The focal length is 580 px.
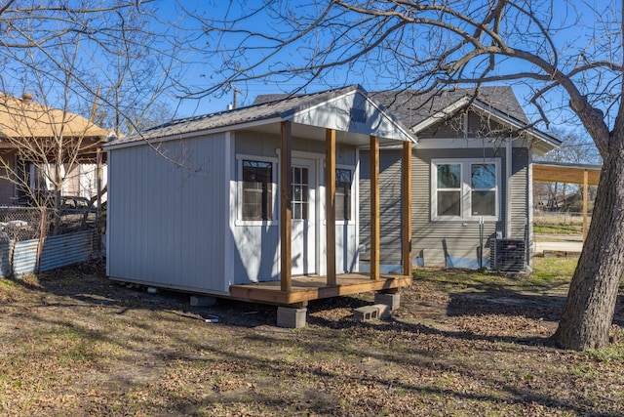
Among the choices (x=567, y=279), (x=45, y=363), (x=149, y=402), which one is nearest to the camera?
(x=149, y=402)

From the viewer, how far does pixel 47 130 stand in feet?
50.4

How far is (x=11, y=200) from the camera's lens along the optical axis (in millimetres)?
16938

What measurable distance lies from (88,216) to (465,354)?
10.1m

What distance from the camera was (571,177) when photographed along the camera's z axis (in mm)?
18453

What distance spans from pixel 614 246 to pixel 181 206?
6.00 meters

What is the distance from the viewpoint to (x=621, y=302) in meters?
9.73

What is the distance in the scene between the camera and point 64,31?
5.58 meters

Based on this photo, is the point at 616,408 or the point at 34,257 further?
the point at 34,257

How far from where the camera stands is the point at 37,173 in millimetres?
17250

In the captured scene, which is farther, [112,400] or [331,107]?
[331,107]

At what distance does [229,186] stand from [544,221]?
108 ft

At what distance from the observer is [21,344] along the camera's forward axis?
618 centimetres

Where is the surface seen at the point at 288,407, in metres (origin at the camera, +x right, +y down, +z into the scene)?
(-0.19, 1.59, 4.63)

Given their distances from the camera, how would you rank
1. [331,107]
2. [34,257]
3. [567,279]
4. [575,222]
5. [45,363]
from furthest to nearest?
1. [575,222]
2. [567,279]
3. [34,257]
4. [331,107]
5. [45,363]

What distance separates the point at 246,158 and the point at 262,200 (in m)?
0.71

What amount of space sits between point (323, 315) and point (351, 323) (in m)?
0.69

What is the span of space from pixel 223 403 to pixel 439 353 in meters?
2.73

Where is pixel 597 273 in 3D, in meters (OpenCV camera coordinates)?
(3.09, 0.71, 6.26)

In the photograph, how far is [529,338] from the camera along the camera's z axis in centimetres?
706

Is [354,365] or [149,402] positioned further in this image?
[354,365]

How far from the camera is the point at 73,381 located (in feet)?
16.8

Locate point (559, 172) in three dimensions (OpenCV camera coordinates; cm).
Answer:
(746, -109, 1744)
